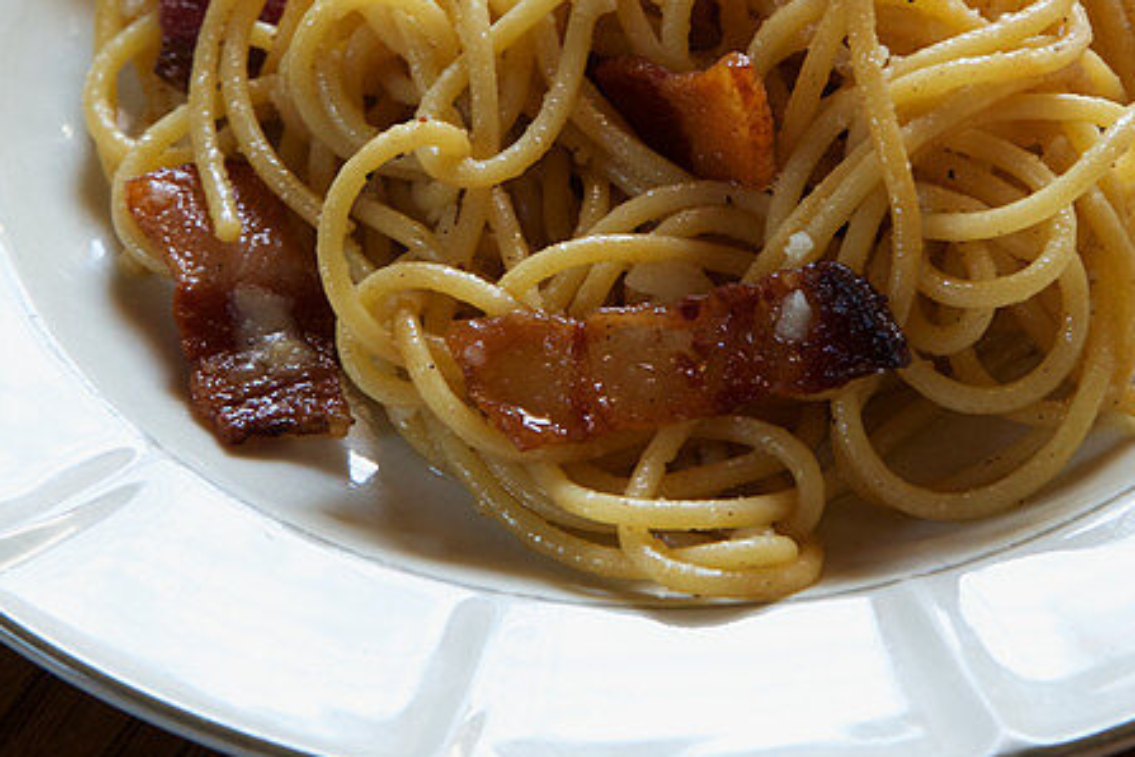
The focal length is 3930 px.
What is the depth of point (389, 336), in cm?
52.9
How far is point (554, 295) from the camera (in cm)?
54.1
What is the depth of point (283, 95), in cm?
56.3
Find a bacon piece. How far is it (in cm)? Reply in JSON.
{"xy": [676, 354], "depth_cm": 52.2}
